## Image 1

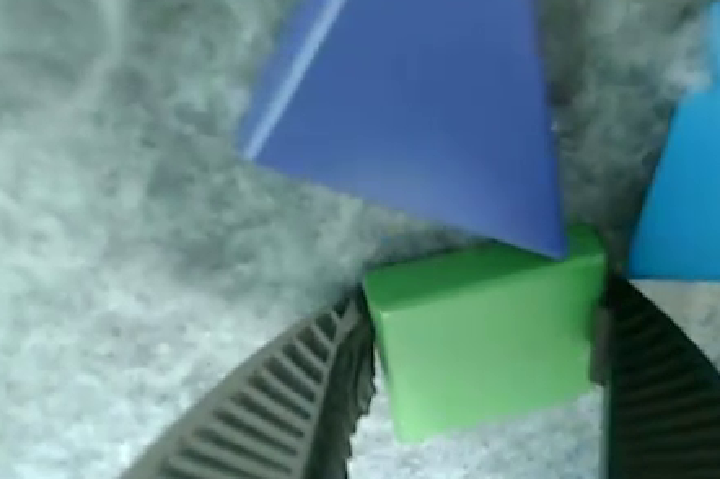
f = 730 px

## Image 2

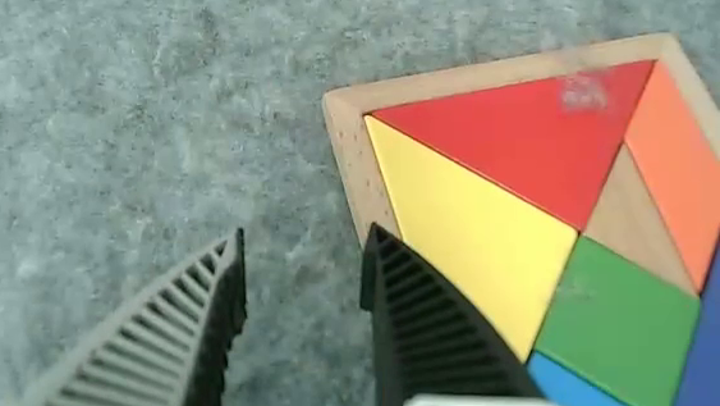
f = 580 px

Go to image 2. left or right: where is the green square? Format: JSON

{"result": "right"}

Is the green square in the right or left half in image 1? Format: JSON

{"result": "right"}

